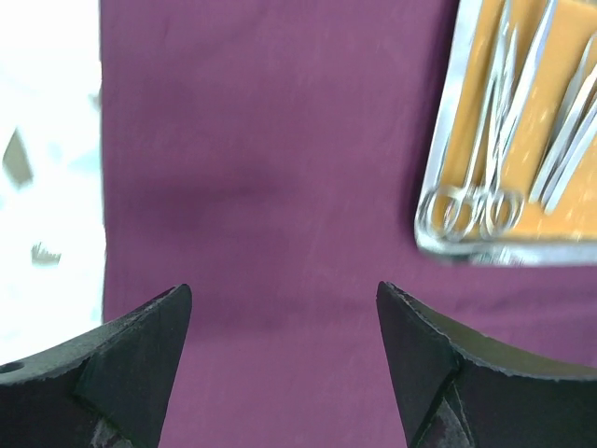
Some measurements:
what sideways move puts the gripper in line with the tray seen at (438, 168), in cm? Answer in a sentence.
The arm's lateral step to align the jaws with the tray seen at (438, 168) is 9.1 cm to the right.
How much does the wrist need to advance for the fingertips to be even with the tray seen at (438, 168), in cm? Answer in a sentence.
Measured along the approach axis, the fingertips are short of the tray seen at (438, 168) by 9.4 cm.
